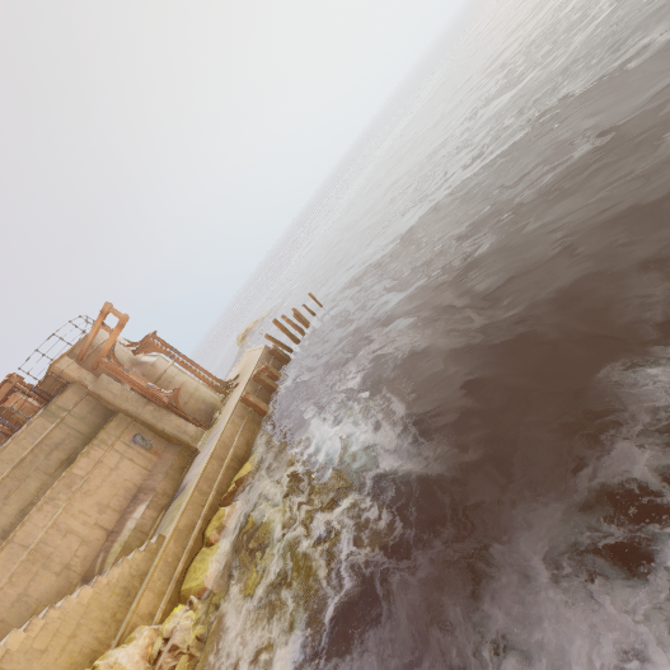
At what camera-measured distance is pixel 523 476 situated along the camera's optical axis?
21.6 ft

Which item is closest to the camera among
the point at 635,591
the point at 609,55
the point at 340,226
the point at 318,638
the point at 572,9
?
the point at 635,591

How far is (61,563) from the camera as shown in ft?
39.6

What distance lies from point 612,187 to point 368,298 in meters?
12.0

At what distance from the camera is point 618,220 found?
30.2ft

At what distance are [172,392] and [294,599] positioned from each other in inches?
463

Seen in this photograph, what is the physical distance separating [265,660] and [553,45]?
101 feet

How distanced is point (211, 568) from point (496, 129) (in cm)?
2389

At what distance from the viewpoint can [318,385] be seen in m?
18.3

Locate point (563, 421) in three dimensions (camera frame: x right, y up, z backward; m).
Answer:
(3.73, -1.44, -6.77)

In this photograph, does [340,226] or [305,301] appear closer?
[305,301]

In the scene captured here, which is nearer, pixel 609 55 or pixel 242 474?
pixel 242 474

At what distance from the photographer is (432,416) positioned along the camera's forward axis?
9292 mm

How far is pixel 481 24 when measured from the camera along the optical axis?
77939 mm

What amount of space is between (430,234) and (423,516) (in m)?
14.8

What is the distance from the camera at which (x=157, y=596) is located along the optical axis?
35.5 ft

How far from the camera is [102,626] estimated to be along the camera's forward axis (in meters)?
9.74

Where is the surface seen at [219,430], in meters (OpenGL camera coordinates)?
(-4.94, -4.08, -16.83)

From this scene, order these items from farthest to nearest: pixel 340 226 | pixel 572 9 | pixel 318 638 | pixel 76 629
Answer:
pixel 340 226, pixel 572 9, pixel 76 629, pixel 318 638

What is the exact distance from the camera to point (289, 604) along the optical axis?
8309mm

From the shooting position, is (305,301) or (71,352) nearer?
(71,352)

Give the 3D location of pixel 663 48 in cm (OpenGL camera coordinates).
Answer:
(959, 834, -1295)

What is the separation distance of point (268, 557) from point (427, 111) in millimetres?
60339
